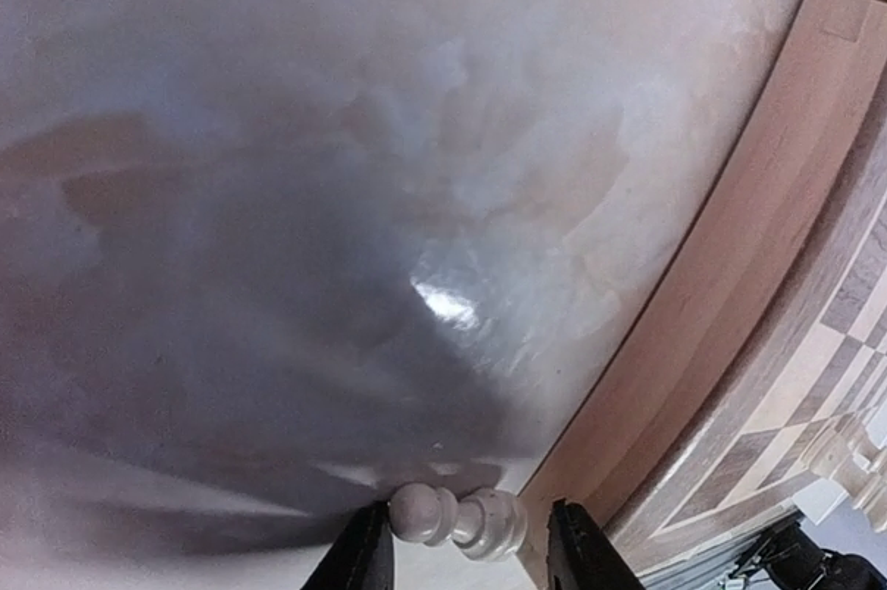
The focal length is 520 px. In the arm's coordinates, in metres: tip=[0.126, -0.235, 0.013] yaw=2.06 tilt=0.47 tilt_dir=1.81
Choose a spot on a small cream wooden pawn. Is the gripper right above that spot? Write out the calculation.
Small cream wooden pawn: at (485, 526)
Going straight down, the gripper lands at: (466, 523)
Gap right in the picture ≈ 0.004 m
Gap up in the picture ≈ -0.003 m
Picture right, in the arm's axes = (cos(yaw), sin(yaw)) = (cos(2.06), sin(2.06)) = (-0.470, 0.883)
Picture up, in the arm's axes = (-sin(yaw), cos(yaw)) = (-0.883, -0.470)
Move = gap right × picture right + gap up × picture up = 0.004 × (-0.470, 0.883) + (-0.003) × (-0.883, -0.470) = (0.001, 0.005) m
Goal = tip + move = (0.126, -0.235) + (0.001, 0.005) = (0.127, -0.230) m
Distance to move = √(0.001² + 0.005²) = 0.005 m
Lined up (within 0.02 m)? 0.005 < 0.02, so yes
